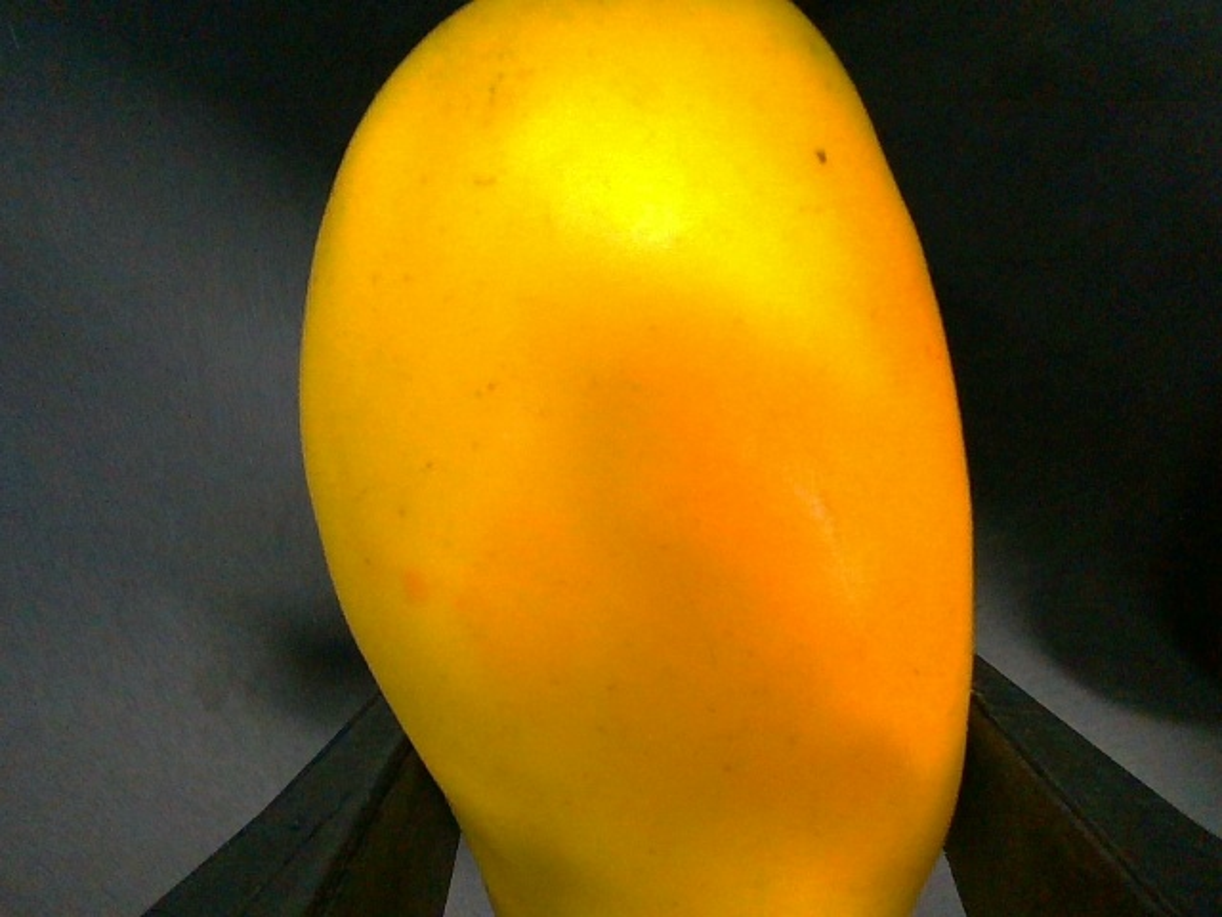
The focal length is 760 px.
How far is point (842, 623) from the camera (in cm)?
6.0
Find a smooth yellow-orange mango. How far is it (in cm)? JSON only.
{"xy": [642, 480], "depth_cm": 5.9}
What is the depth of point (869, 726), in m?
0.063
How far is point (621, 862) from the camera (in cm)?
6.7
